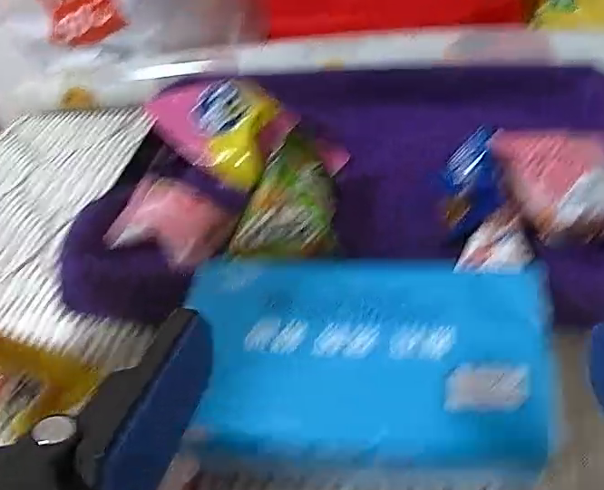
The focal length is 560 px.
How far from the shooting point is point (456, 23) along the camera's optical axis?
420mm

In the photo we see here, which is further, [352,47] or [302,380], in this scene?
[352,47]

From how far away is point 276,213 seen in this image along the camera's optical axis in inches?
11.85

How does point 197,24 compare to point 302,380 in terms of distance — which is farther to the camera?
point 197,24

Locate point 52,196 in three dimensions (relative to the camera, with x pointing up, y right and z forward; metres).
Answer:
(0.033, -0.207, 0.427)

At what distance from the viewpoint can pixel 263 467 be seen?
0.733 ft

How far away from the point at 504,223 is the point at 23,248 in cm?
33.9

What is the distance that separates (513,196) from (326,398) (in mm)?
164

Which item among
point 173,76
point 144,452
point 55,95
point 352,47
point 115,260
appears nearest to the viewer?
point 144,452

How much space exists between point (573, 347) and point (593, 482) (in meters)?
0.07

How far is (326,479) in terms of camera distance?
0.734ft

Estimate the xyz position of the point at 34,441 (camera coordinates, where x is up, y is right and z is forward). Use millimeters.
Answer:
(-31, -43, 77)

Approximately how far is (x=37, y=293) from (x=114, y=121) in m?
0.20

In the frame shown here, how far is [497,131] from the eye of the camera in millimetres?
365

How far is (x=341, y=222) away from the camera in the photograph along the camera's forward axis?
0.34 meters

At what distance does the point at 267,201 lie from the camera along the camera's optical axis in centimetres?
30.3

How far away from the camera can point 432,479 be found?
205 millimetres
